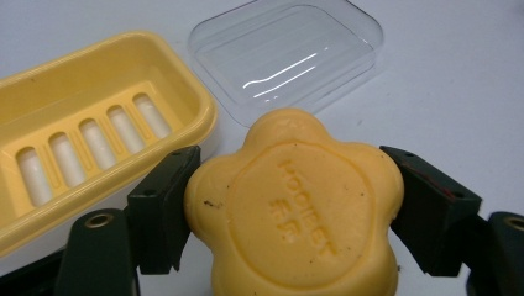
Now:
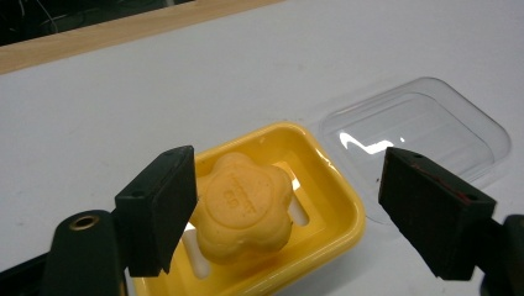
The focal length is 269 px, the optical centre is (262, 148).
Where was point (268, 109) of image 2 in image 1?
hidden
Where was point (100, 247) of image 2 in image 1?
on the gripper
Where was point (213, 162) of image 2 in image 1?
[45, 81]
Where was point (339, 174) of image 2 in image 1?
[186, 73]
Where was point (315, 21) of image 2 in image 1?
out of view
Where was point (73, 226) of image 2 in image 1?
on the gripper
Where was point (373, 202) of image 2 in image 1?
[248, 111]
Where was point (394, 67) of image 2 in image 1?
out of view
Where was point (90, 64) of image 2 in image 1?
out of view
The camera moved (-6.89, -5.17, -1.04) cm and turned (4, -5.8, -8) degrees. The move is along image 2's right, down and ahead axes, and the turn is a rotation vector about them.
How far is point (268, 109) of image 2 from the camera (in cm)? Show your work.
Same point in image 1: hidden, so can't triangulate
Estimated depth ≈ 24.3 cm
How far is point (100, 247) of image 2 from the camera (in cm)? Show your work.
Same point in image 1: it moves with the camera, so can't triangulate
Estimated depth ≈ 5.5 cm
